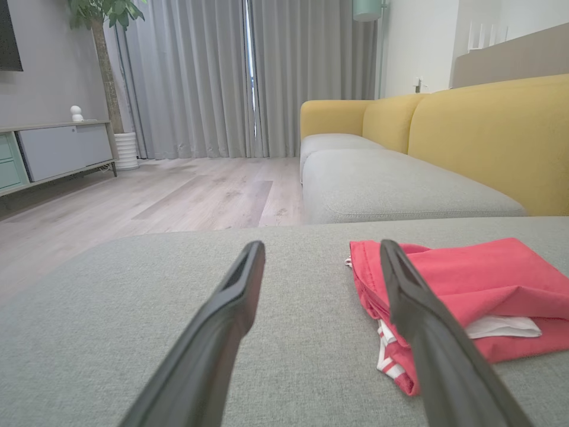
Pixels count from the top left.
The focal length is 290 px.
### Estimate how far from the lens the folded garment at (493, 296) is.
21 cm

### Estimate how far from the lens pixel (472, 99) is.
103 cm

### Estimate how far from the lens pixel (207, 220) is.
164 cm

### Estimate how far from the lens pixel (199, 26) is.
339 cm

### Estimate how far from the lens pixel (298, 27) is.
333 cm

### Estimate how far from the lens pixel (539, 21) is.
128 cm

